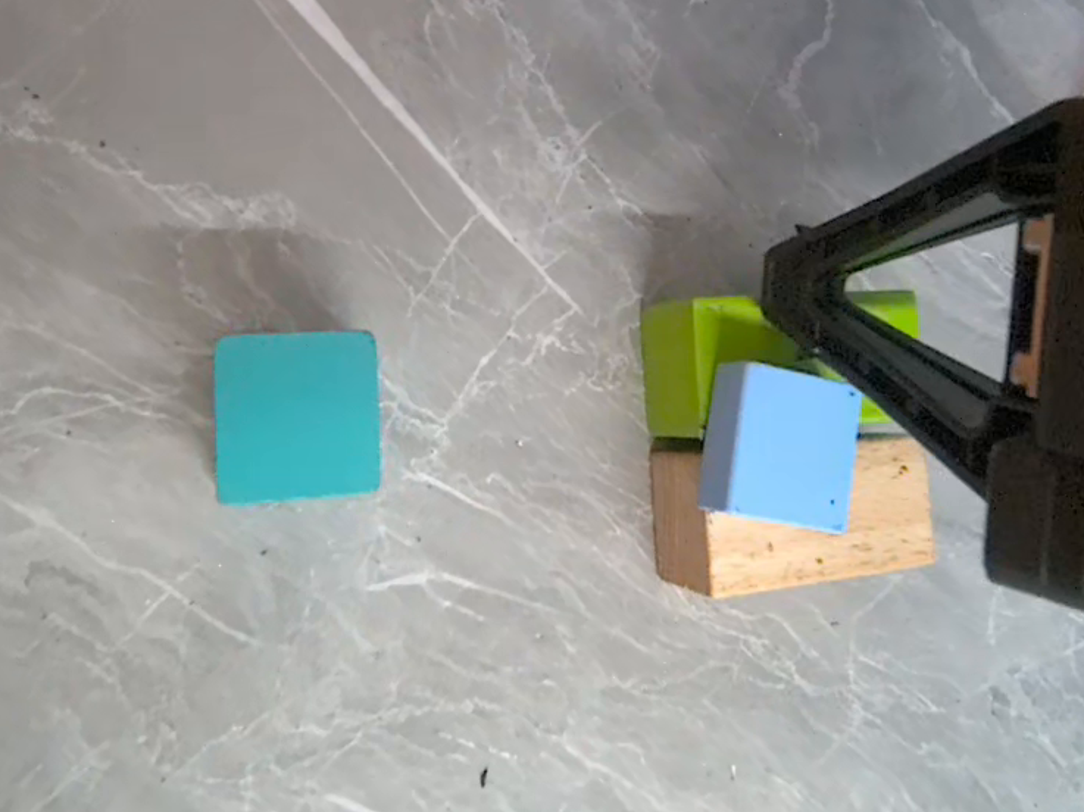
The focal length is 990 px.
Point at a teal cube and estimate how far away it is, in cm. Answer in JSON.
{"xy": [296, 417], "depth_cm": 18.7}
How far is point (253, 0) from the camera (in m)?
0.221
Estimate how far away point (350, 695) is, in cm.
21.5
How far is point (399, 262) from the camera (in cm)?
22.7
